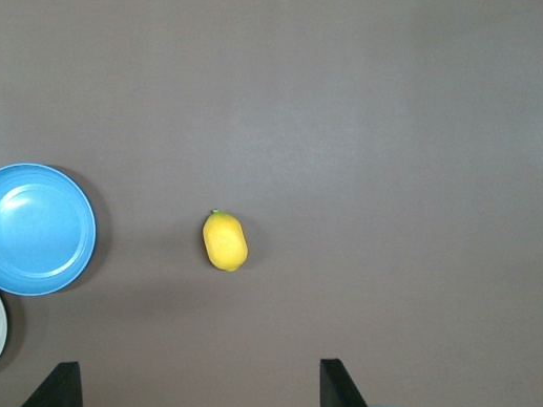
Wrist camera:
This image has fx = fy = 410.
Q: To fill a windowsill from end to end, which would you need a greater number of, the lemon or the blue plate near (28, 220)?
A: The lemon
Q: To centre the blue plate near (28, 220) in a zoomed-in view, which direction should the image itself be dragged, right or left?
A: Right
